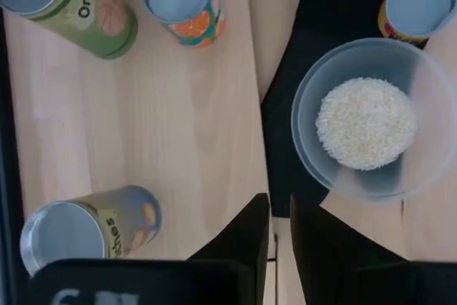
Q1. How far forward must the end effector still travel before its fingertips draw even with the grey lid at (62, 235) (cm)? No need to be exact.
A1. 7 centimetres ahead.

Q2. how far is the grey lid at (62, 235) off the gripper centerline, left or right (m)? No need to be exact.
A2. 0.15 metres left, roughly.

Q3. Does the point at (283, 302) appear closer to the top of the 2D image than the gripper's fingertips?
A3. No.

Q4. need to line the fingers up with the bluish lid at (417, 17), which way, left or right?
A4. That's right.

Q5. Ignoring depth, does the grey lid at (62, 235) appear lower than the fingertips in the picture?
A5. Yes.

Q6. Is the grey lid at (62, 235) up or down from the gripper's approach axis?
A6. You'd move down.

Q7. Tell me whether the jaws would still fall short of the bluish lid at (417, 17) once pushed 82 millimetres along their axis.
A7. yes

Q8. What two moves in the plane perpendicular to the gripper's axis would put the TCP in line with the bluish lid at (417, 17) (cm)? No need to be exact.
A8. Move 15 centimetres right and 9 centimetres up.

